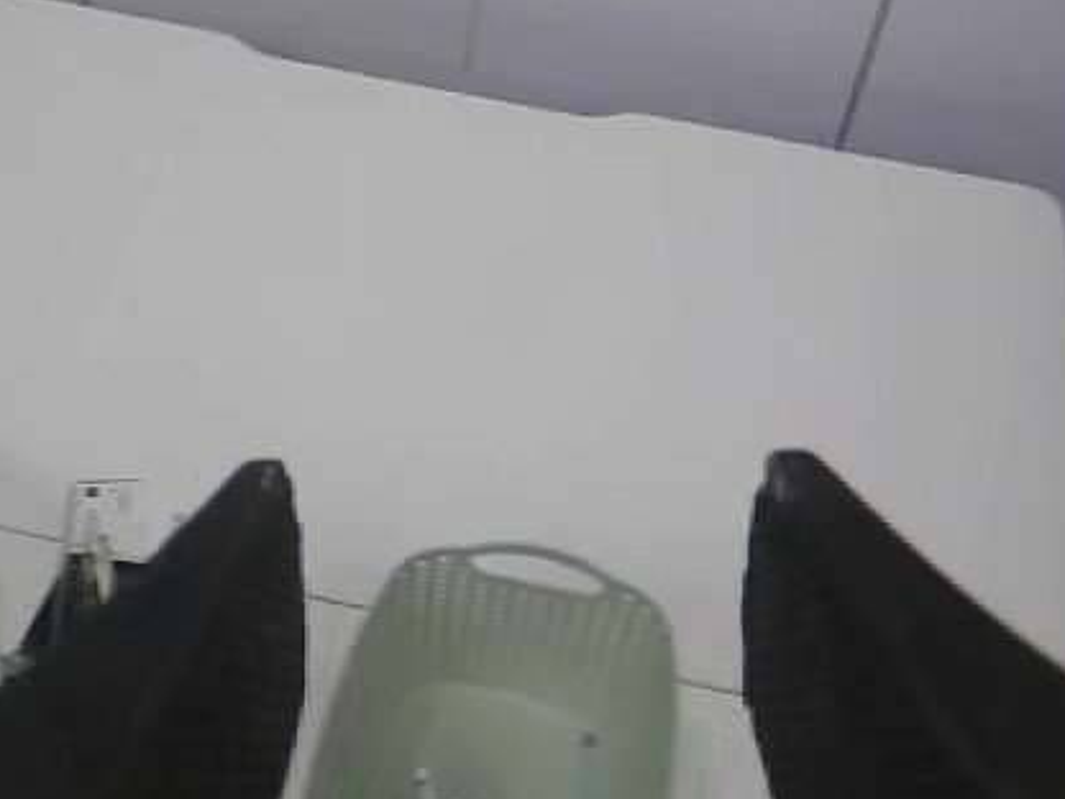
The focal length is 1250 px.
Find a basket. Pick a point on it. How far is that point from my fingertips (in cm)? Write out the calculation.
Where the fingertips would meet: at (519, 491), depth ≈ 12.1 cm
Basket: at (490, 723), depth ≈ 67.7 cm
Ahead = object depth - fingertip depth = 67.7 - 12.1 = 55.6 cm
Right of the fingertips ≈ -2.1 cm
Down from the fingertips ≈ 24.1 cm
Total distance = √(ahead² + right² + down²) = √(55.6² + (-2.1)² + 24.1²) = 60.6 cm
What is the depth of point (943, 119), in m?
1.203
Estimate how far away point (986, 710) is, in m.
0.076
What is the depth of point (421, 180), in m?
1.100
